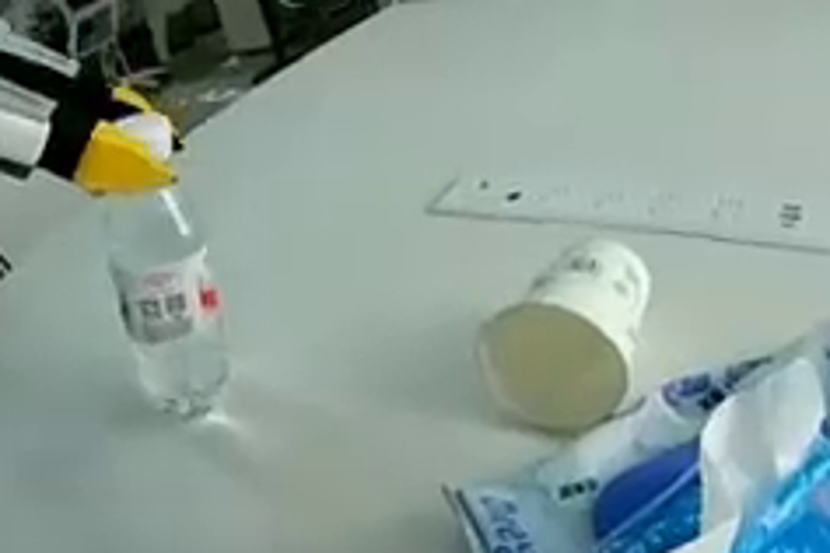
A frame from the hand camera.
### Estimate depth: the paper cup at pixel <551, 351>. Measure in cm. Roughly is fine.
approximately 34 centimeters

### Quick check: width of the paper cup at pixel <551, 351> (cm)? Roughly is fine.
approximately 6 centimeters

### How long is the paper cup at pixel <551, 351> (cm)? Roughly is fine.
approximately 9 centimeters

